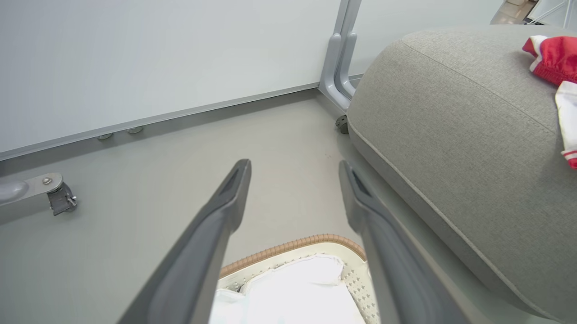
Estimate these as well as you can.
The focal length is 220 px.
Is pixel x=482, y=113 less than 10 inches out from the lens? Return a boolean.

False

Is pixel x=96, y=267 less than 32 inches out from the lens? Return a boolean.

True

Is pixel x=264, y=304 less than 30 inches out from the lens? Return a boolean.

True

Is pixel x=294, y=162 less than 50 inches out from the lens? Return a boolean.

True

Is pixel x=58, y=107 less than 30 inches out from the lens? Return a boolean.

True

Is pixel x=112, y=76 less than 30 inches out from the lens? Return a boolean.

True

